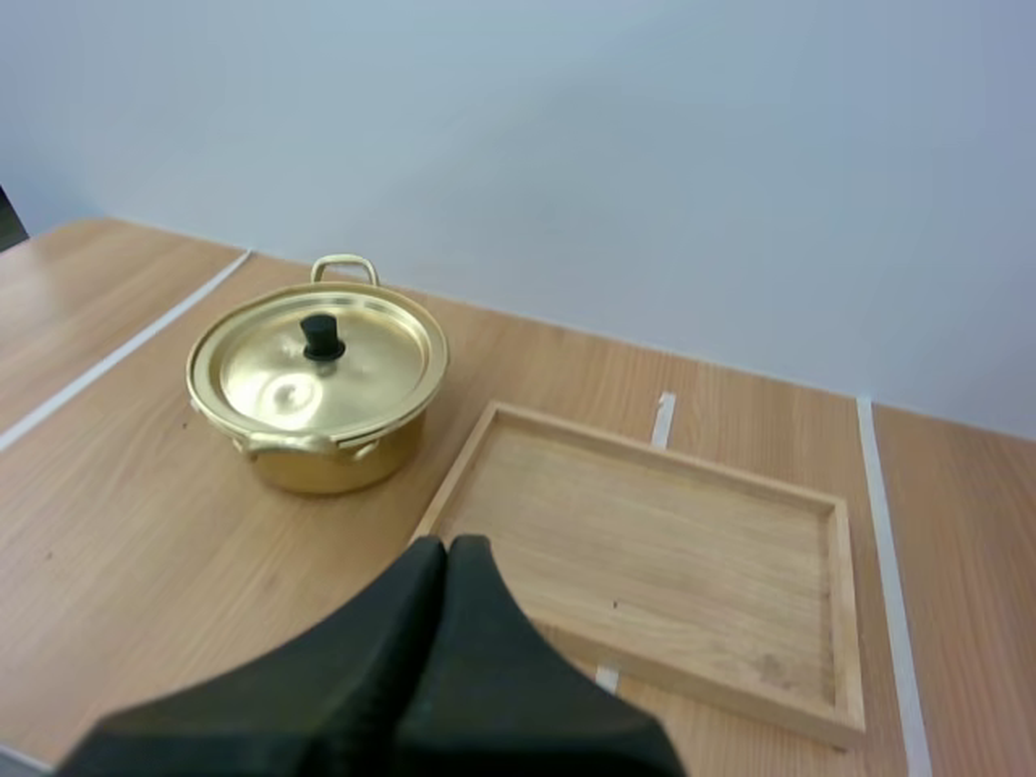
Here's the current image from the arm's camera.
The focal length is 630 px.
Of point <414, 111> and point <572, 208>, point <572, 208> is lower.
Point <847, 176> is 0.18 meters above the work surface.
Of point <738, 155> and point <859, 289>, point <738, 155> is higher.
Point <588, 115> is 0.19 meters above the work surface.
